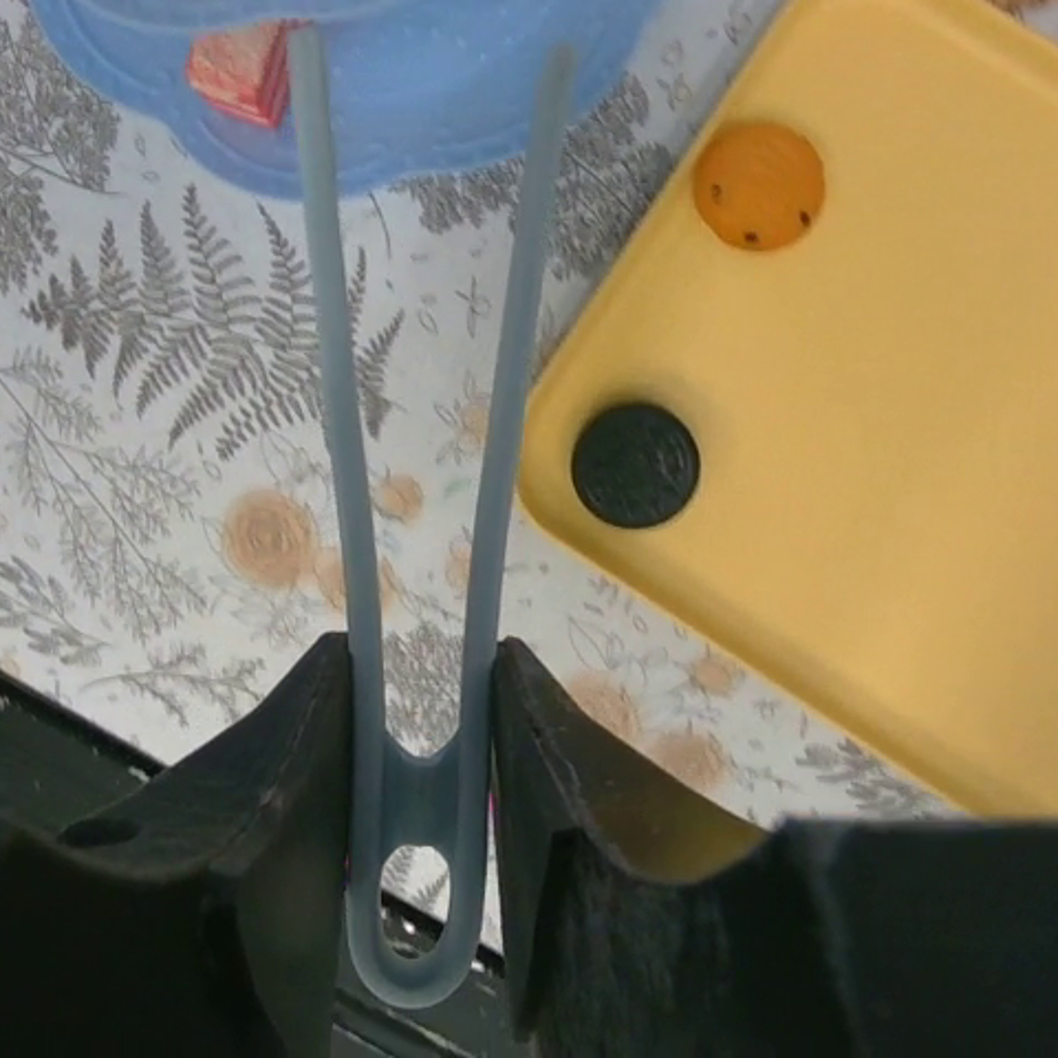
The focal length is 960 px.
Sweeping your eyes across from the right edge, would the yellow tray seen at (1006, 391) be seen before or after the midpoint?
before
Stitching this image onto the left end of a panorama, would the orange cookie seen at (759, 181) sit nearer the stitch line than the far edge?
yes
